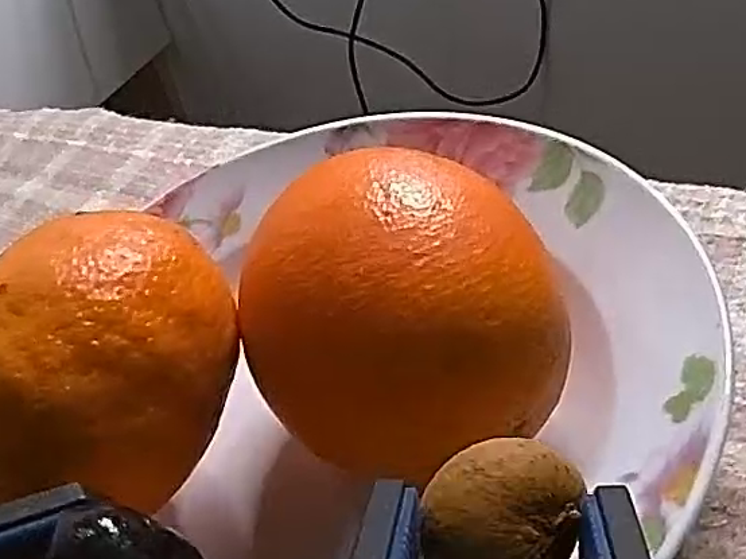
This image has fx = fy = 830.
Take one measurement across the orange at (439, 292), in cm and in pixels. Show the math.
Actual size ~ 6.0 cm
Edge pixels: (253, 377), (542, 245)
Size in the image = sqrt((542 - 253)**2 + (377 - 245)**2) = 318 px
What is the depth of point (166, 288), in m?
0.142
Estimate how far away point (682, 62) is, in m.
0.525
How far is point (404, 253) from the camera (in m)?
0.143
